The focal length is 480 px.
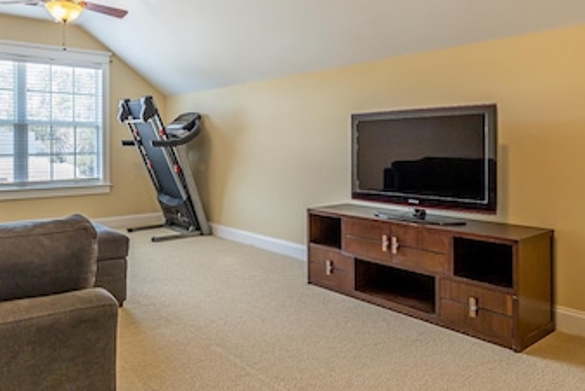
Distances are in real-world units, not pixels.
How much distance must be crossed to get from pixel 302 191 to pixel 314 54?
52.3 inches

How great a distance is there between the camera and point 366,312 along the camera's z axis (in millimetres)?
3423

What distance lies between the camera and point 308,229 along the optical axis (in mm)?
4012

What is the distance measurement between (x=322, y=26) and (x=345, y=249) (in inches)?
69.6

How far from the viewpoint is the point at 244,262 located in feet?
15.1

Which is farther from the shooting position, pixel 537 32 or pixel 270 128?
pixel 270 128

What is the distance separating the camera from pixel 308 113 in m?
4.65

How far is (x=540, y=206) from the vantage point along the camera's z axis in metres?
3.27

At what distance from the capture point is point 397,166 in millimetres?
3634

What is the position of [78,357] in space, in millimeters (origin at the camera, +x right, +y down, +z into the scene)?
(-510, 380, 1116)

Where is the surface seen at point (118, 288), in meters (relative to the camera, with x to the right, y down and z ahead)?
(-1.18, 0.62, 3.17)

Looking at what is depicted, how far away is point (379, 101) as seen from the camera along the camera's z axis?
4060mm

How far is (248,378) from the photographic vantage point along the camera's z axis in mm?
2413

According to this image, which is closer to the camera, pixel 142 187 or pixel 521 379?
pixel 521 379

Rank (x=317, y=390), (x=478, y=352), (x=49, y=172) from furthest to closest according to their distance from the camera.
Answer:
(x=49, y=172)
(x=478, y=352)
(x=317, y=390)

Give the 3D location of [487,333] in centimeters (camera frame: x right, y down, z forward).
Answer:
(108, 77, 303)

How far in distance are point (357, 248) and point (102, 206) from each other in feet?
12.2

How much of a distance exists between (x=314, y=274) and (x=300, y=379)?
5.12ft

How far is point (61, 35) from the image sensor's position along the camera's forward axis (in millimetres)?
5372

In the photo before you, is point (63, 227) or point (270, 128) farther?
point (270, 128)

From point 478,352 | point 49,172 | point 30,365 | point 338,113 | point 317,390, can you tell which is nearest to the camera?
point 30,365

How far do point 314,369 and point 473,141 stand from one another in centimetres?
173

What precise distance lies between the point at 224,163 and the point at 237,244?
1.01m
